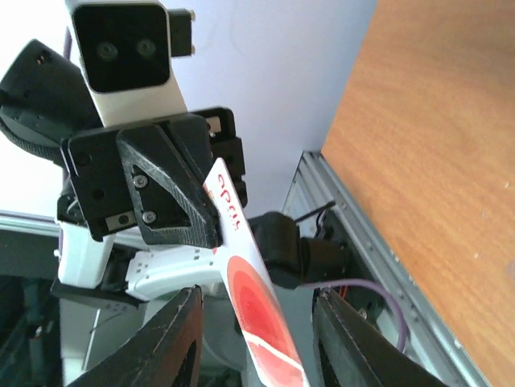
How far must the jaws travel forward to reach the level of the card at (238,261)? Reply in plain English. Ignoring sideways offset, the card at (238,261) is ahead of the fingertips along the gripper's axis by 1.7 cm.
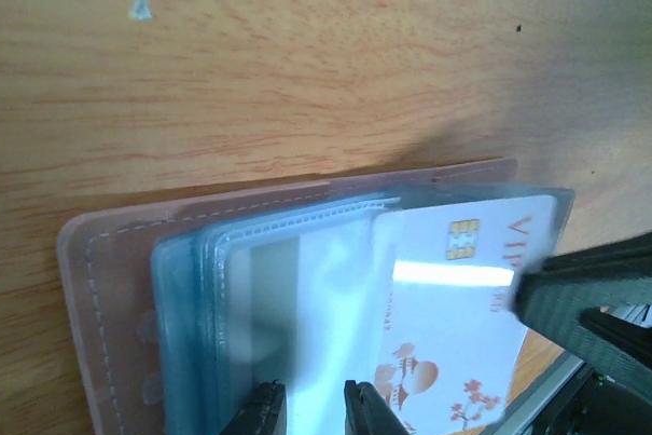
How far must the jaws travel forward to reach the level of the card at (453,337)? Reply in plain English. Ignoring sideways offset, the card at (453,337) is ahead of the fingertips along the gripper's axis by 3.3 cm.
